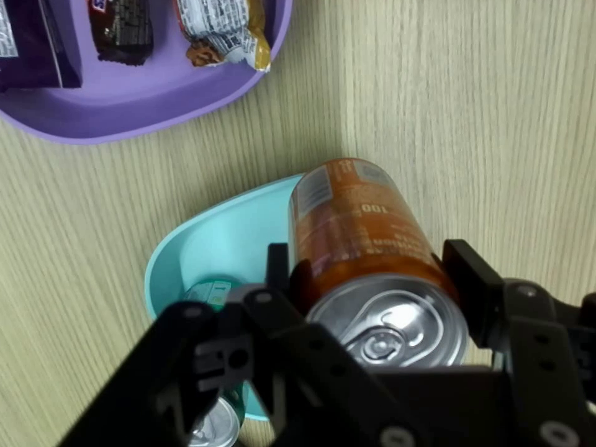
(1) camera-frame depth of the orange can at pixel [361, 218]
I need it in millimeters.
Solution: ~158 millimeters
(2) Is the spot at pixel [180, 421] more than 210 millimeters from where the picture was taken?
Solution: no
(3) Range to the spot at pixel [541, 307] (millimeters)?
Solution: ~116 millimeters
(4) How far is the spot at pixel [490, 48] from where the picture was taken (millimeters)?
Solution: ~266 millimeters
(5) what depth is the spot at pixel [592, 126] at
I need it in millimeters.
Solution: ~289 millimeters
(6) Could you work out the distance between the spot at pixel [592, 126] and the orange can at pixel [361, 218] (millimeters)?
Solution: ~217 millimeters
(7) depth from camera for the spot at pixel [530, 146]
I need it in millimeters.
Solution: ~293 millimeters
